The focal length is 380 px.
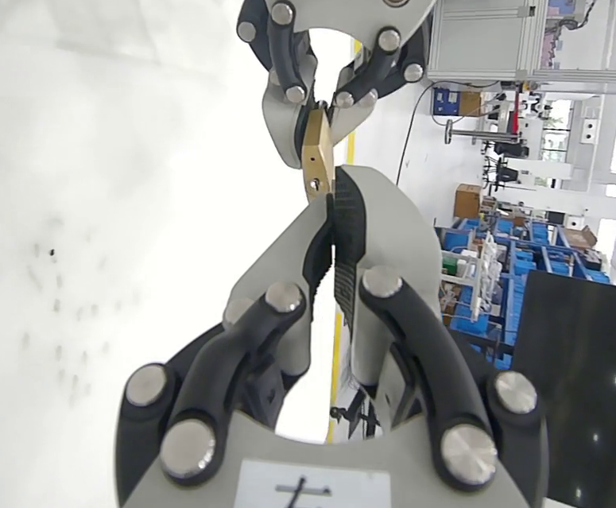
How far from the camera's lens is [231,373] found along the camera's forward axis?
0.242ft

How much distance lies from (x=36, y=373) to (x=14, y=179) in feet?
0.37

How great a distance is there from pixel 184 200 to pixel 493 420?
0.26m

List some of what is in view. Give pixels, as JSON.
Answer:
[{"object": "small brass lock", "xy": [315, 153]}]

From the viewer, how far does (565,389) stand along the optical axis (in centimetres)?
195.0

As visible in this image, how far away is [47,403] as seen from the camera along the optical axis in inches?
9.41

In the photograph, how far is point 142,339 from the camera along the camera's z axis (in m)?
0.29

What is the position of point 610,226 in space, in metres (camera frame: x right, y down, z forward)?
(4.653, -0.377, 5.597)

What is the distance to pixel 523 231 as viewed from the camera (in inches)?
213.36

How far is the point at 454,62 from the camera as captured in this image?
2.83 metres

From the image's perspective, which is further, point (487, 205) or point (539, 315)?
point (487, 205)

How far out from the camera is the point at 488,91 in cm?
319.7

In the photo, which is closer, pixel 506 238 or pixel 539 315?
pixel 539 315

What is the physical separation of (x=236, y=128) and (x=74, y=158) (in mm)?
140

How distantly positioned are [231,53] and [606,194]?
6.95 m

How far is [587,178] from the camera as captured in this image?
5467mm

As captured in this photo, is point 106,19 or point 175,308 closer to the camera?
point 106,19

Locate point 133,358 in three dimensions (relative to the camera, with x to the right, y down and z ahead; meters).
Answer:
(-0.124, 0.076, 0.288)
